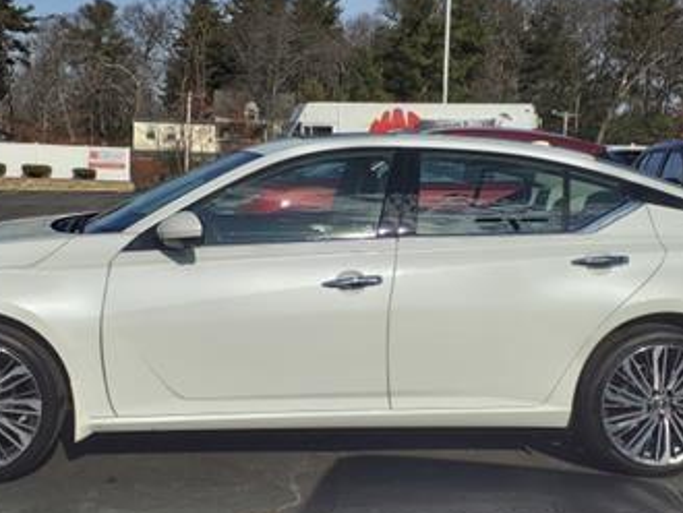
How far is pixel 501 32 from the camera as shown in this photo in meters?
65.3

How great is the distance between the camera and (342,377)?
4.70 metres

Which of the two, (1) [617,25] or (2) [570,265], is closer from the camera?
(2) [570,265]

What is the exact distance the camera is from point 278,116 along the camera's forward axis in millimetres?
55890

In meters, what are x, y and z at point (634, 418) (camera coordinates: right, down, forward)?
(1.40, 0.78, 4.89)

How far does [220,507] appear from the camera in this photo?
441cm

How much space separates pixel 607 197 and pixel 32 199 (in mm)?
32355

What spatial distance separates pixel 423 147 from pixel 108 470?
218 centimetres

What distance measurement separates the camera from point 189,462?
16.4ft

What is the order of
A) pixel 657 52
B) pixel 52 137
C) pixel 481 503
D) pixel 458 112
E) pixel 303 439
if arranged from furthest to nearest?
pixel 52 137 > pixel 657 52 > pixel 458 112 > pixel 303 439 > pixel 481 503

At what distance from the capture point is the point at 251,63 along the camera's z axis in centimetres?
6086

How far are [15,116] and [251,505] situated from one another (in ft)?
251

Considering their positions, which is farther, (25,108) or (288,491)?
(25,108)

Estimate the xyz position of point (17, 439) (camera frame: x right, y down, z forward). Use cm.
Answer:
(-148, 83, 463)

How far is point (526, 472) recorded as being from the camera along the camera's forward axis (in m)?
4.92

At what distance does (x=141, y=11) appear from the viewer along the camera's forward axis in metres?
70.9

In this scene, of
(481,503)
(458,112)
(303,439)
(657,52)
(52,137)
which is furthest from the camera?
(52,137)

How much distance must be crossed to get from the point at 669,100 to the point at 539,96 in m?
8.07

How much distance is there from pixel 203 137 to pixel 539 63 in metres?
22.1

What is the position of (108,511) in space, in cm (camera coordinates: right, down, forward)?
(-99, 109, 434)

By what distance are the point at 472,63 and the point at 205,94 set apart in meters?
16.3

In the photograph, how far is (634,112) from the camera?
208 ft

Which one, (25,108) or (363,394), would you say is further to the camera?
(25,108)
